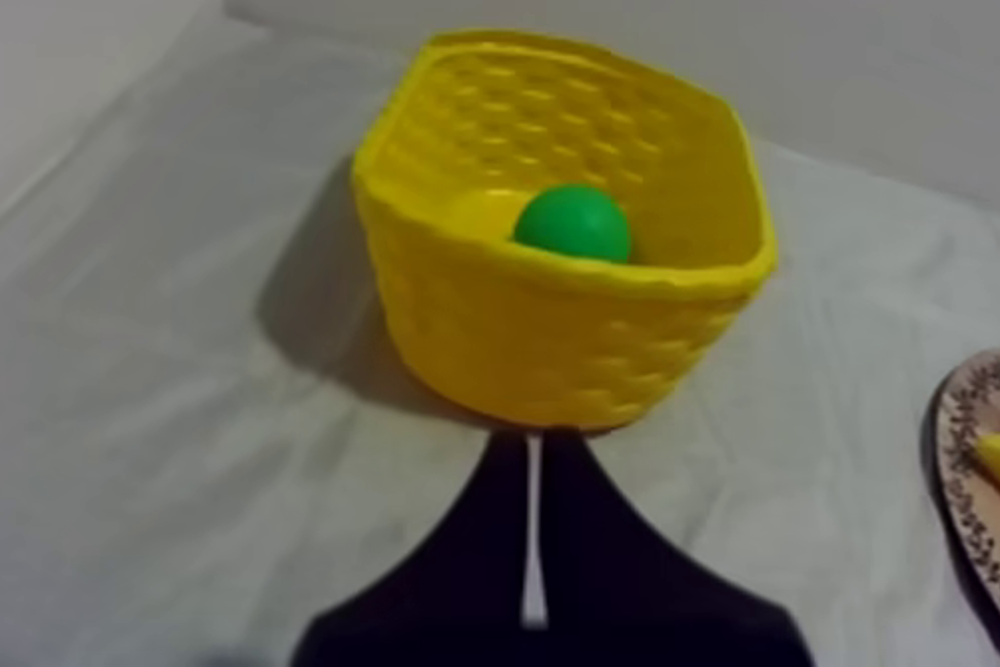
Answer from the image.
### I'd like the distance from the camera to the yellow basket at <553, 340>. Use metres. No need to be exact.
0.32 metres

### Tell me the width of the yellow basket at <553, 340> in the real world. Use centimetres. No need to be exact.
18 centimetres

